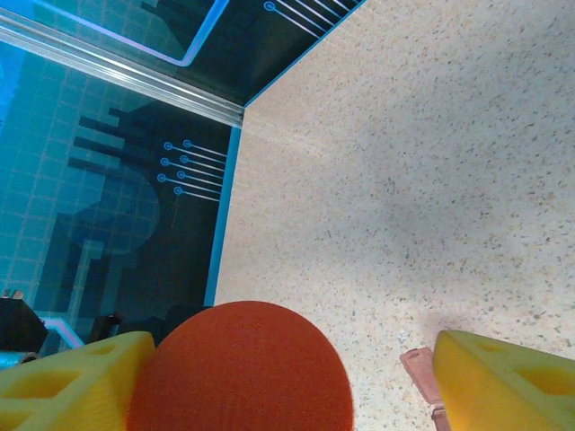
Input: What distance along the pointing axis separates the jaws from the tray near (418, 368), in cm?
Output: 11.0 centimetres
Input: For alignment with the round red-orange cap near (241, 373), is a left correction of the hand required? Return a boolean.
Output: true
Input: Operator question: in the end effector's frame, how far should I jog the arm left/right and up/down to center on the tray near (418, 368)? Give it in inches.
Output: 3.6 inches to the right, 5.3 inches down
